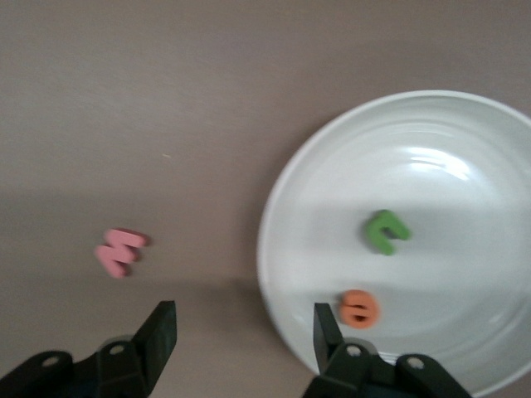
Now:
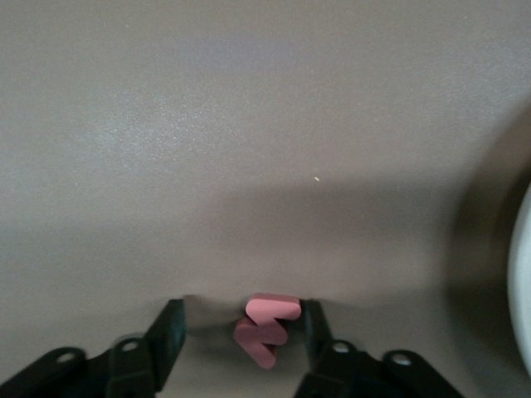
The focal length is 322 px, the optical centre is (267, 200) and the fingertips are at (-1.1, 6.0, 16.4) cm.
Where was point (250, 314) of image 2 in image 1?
[106, 239]
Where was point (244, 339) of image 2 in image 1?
[100, 255]
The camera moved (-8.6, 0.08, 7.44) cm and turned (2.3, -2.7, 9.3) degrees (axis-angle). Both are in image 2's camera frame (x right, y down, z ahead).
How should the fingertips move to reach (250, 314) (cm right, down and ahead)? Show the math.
Same point in image 1: (106, 239)
Lens distortion: small
Corrected for the turn = (106, 239) rotated by (-2.3, 2.7, -9.3) degrees = (133, 275)
Disparity in x = 133 - 250 = -117 px
Pixels from centre = 133 - 267 = -134 px
Depth = (focal length · move right - pixels from centre · move ahead) / disparity = (322 · (-8.6) - (-134) · 7.44) / (-117) = (-2769.2 - (-996.96)) / (-117) = -1772.24 / (-117) = 15.1 cm
Right of the camera = (x - centre x) · depth / focal length = (250 - 267) · 15.1 / 322 = -0.8 cm
Down from the camera = (y - centre y) · depth / focal length = (314 - 200) · 15.1 / 322 = 5.3 cm
From the fingertips = (right, down, depth) - fingertips = (-0.8, 5.3, 15.1) - (-1.1, 6.0, 16.4) = (0.3, -0.7, -1.3) cm
Between the fingers? yes
